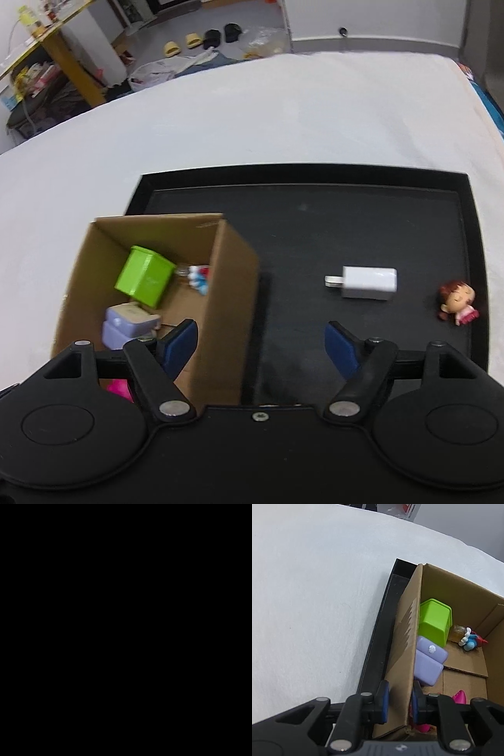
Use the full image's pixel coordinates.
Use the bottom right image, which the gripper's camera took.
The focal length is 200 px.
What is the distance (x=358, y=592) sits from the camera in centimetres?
32.1

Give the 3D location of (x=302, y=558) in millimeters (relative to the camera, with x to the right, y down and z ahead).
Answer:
(-144, -133, 347)

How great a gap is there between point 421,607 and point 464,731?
0.711 feet

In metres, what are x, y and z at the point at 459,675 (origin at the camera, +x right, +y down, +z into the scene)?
(0.112, 0.062, 0.260)

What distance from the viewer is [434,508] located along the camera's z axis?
4.232ft

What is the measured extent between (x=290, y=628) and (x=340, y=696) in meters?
0.11

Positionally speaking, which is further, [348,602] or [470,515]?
[470,515]

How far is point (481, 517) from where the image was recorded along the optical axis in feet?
4.09

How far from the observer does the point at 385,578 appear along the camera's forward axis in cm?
36.2

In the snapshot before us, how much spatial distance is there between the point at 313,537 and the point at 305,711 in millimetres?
412

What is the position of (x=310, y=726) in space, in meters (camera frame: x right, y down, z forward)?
(-0.026, 0.036, 0.067)

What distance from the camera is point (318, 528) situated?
1.406 feet

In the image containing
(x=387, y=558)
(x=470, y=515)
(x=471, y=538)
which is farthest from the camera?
(x=471, y=538)

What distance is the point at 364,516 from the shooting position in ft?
1.72

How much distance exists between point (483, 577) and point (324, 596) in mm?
415

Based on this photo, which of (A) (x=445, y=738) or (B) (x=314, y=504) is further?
(B) (x=314, y=504)

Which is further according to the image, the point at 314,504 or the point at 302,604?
the point at 314,504

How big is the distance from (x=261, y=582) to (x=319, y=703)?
281 millimetres

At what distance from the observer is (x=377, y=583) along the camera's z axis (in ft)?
1.14

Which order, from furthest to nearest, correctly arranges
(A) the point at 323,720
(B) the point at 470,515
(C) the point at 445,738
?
(B) the point at 470,515
(A) the point at 323,720
(C) the point at 445,738

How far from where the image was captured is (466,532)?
4.538 ft

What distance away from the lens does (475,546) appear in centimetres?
146.2

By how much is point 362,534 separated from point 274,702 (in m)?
0.41
